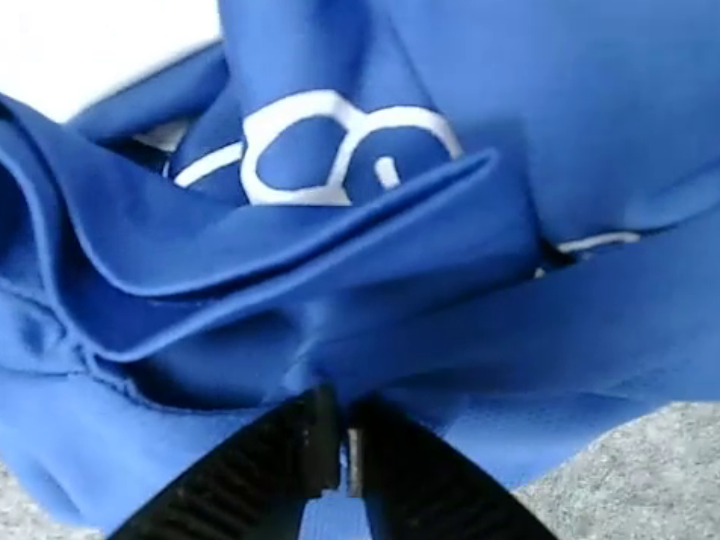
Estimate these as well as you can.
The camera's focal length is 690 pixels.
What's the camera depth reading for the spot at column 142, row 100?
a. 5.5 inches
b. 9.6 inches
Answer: a
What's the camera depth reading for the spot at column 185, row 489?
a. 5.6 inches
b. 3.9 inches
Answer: b
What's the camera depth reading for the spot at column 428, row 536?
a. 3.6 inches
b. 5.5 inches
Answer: a
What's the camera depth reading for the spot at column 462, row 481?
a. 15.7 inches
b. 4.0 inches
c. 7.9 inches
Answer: b
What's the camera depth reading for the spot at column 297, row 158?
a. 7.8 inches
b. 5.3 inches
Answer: b
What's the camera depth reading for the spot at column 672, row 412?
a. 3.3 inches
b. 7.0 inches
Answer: b
